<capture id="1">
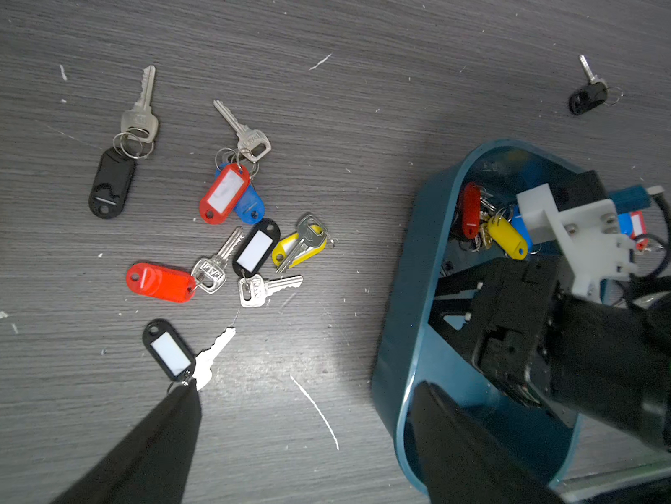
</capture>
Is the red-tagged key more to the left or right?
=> left
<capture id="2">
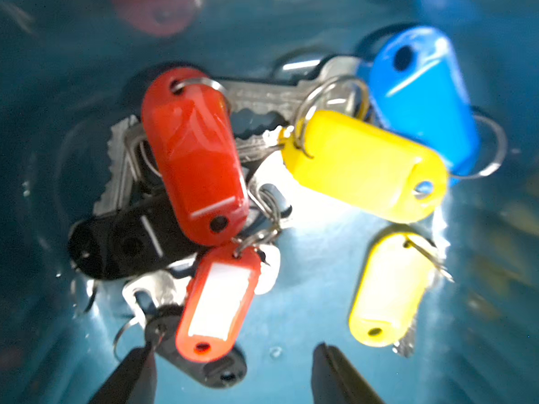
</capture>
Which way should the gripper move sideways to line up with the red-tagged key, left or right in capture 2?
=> left
